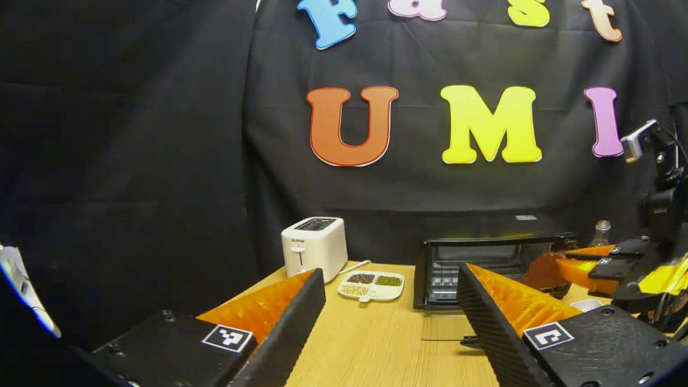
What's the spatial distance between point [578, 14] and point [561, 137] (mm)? Approx. 585 millimetres
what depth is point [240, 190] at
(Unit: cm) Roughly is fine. Approx. 88 centimetres
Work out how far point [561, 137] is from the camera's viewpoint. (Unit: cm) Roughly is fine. Approx. 66 centimetres
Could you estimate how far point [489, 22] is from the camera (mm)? Approx. 699 millimetres
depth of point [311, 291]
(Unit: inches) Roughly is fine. Approx. 5 inches
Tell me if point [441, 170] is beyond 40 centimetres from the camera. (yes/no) Yes
